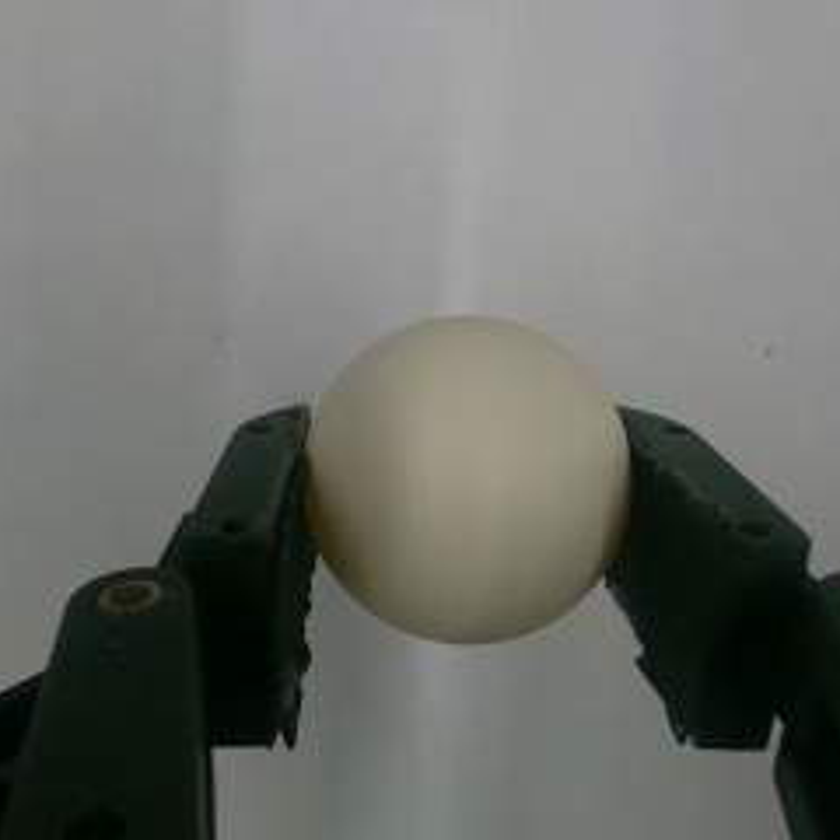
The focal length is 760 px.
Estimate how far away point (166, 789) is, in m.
0.047
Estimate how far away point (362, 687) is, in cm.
19.5
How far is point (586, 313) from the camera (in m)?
0.178
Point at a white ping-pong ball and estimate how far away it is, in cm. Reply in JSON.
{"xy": [467, 505], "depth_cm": 7.3}
